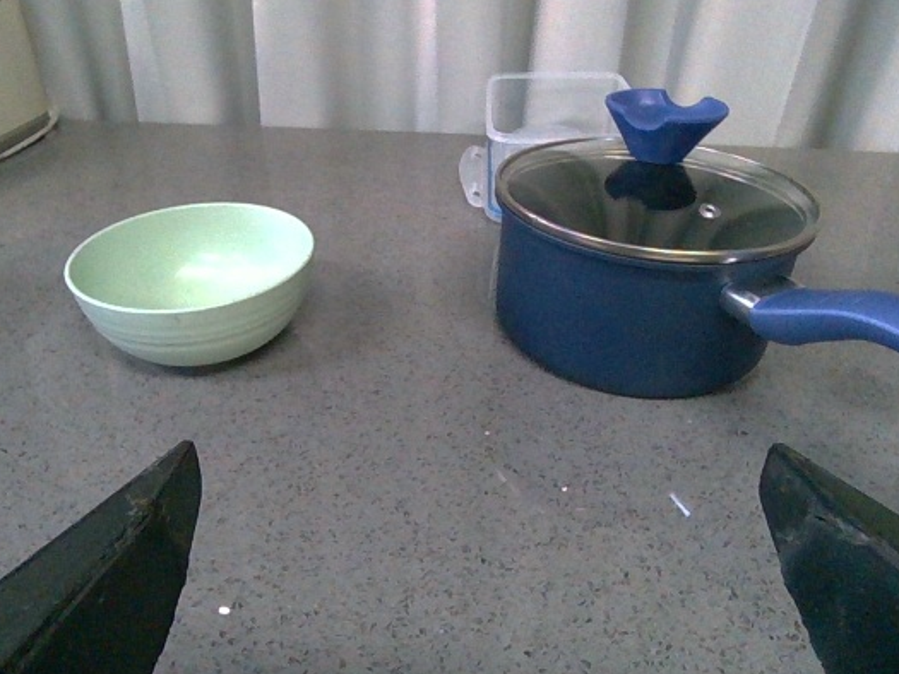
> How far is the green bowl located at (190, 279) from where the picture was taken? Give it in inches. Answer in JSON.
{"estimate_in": 17.2}
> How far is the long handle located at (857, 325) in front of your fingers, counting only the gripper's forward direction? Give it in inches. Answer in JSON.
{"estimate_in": 5.7}
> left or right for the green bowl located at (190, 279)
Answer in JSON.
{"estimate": "left"}
